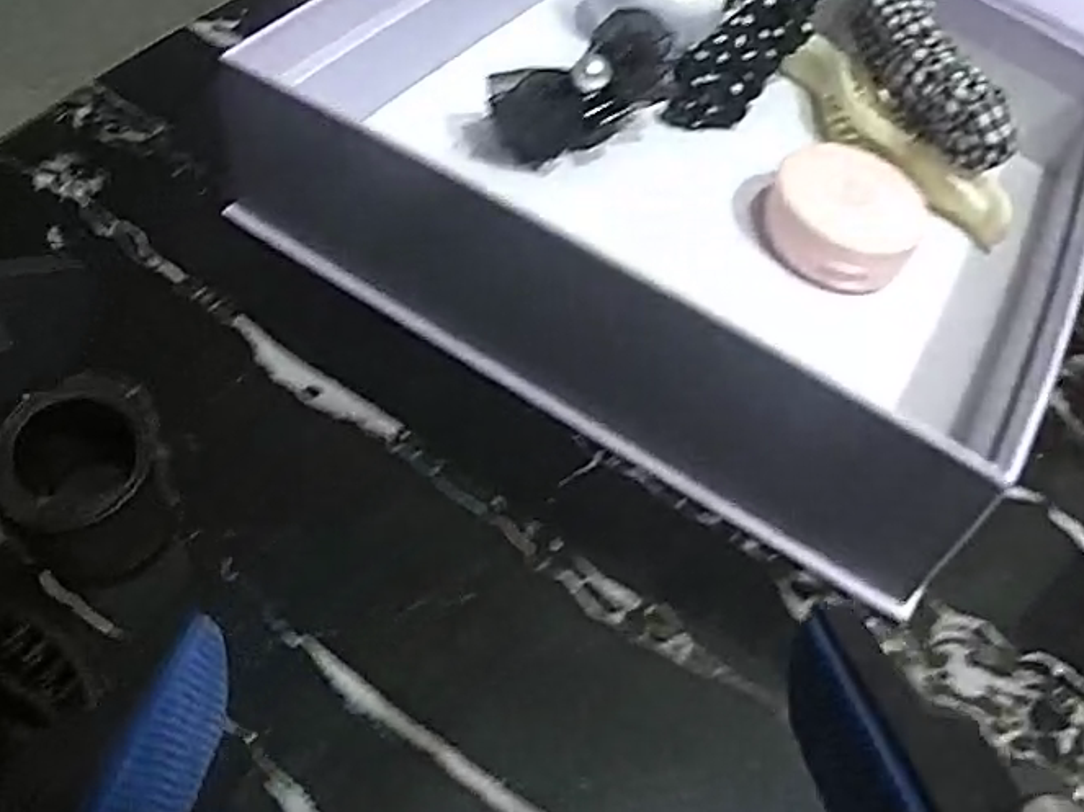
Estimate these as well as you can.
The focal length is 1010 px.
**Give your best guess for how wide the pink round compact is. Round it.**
5cm.

